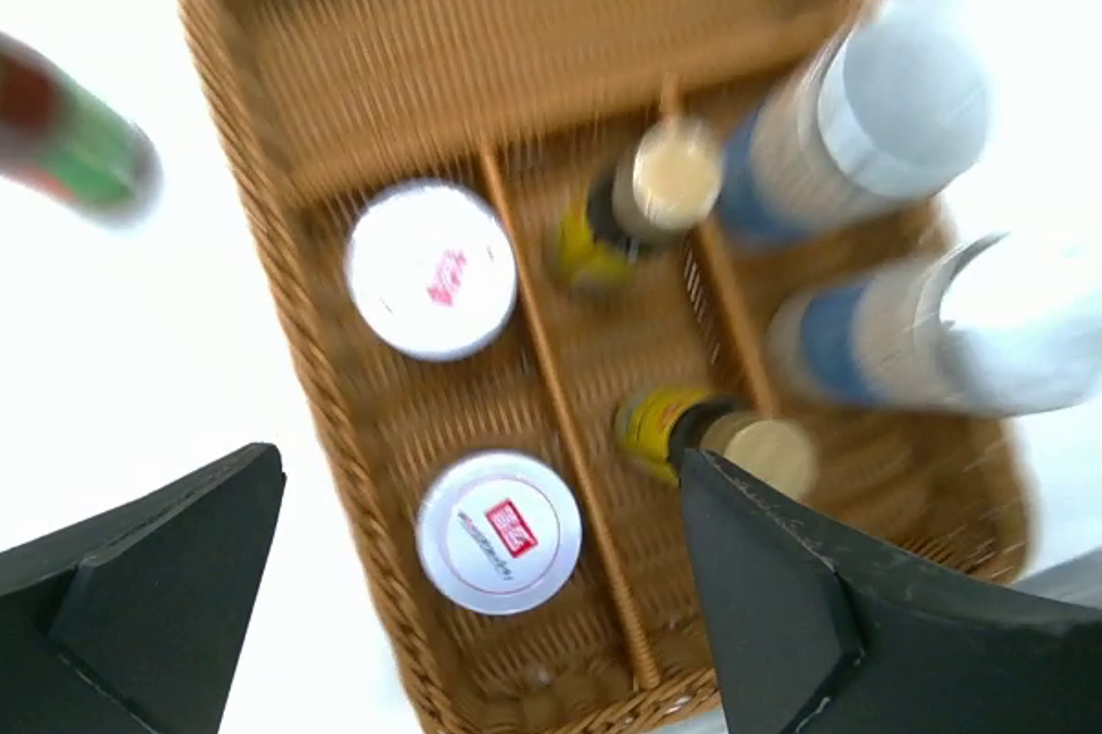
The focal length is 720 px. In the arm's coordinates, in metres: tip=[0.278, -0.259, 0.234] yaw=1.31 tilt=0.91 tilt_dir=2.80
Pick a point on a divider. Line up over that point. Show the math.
Divider: at (645, 663)
Going straight down, the gripper lands at: (452, 422)
Error right in the image ~ 0.085 m
Error up in the image ~ -0.105 m
Image right, in the arm's axes = (cos(yaw), sin(yaw)) = (cos(1.31), sin(1.31)) = (0.258, 0.966)
Image up, in the arm's axes = (-sin(yaw), cos(yaw)) = (-0.966, 0.258)
Move = error right * image right + error up * image up = 0.085 * (0.258, 0.966) + (-0.105) * (-0.966, 0.258) = (0.123, 0.055) m
Target = tip + move = (0.278, -0.259) + (0.123, 0.055) = (0.401, -0.204) m
Distance to move = sqrt(0.123**2 + 0.055**2) = 0.135 m
Lined up to begin with (within 0.02 m)? 0.135 >= 0.02, so no
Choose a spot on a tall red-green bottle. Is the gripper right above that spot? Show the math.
Tall red-green bottle: at (10, 114)
Going straight down, the gripper lands at: (452, 422)
Error right in the image ~ -0.158 m
Error up in the image ~ 0.113 m
Image right, in the arm's axes = (cos(yaw), sin(yaw)) = (cos(1.31), sin(1.31)) = (0.258, 0.966)
Image up, in the arm's axes = (-sin(yaw), cos(yaw)) = (-0.966, 0.258)
Move = error right * image right + error up * image up = -0.158 * (0.258, 0.966) + 0.113 * (-0.966, 0.258) = (-0.150, -0.123) m
Target = tip + move = (0.278, -0.259) + (-0.150, -0.123) = (0.128, -0.382) m
Distance to move = sqrt((-0.150)**2 + (-0.123)**2) = 0.194 m
Lined up (within 0.02 m)? 0.194 >= 0.02, so no
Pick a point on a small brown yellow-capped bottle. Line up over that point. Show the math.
Small brown yellow-capped bottle: at (665, 421)
Going straight down, the gripper lands at: (452, 422)
Error right in the image ~ 0.079 m
Error up in the image ~ 0.005 m
Image right, in the arm's axes = (cos(yaw), sin(yaw)) = (cos(1.31), sin(1.31)) = (0.258, 0.966)
Image up, in the arm's axes = (-sin(yaw), cos(yaw)) = (-0.966, 0.258)
Move = error right * image right + error up * image up = 0.079 * (0.258, 0.966) + 0.005 * (-0.966, 0.258) = (0.016, 0.078) m
Target = tip + move = (0.278, -0.259) + (0.016, 0.078) = (0.294, -0.181) m
Distance to move = sqrt(0.016**2 + 0.078**2) = 0.080 m
Lined up to begin with (within 0.02 m)? 0.080 >= 0.02, so no
